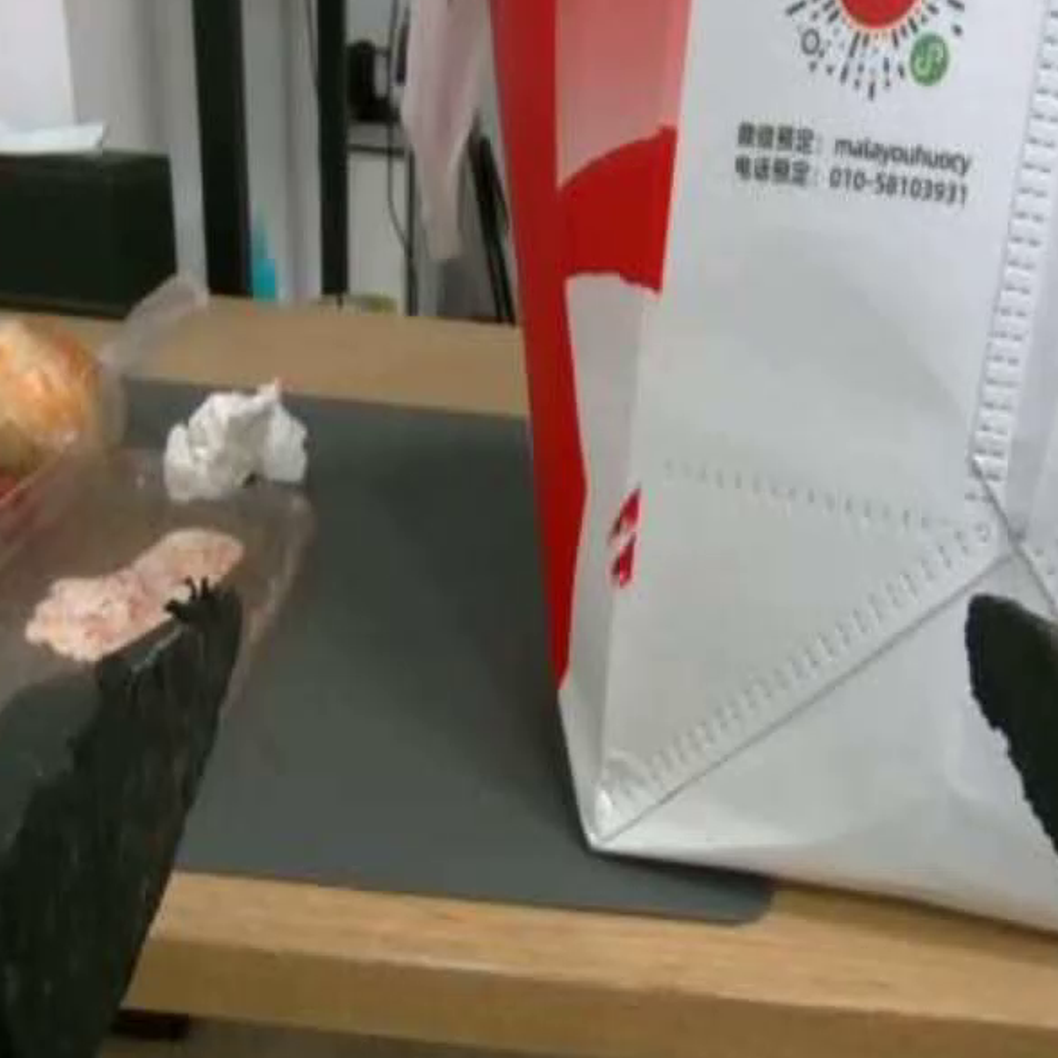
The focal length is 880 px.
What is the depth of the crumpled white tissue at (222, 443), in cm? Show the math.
True size ~ 8.2 cm
Opposite edges: (163, 453), (307, 431)
Size in the image = sqrt((307 - 163)**2 + (453 - 431)**2) = 146 px
Depth = focal length * true size / size in the image = 880 * 8.2 / 146 = 49.4 cm
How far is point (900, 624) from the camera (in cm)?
24.0
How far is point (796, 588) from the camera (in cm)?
24.5
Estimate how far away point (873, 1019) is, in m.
0.247
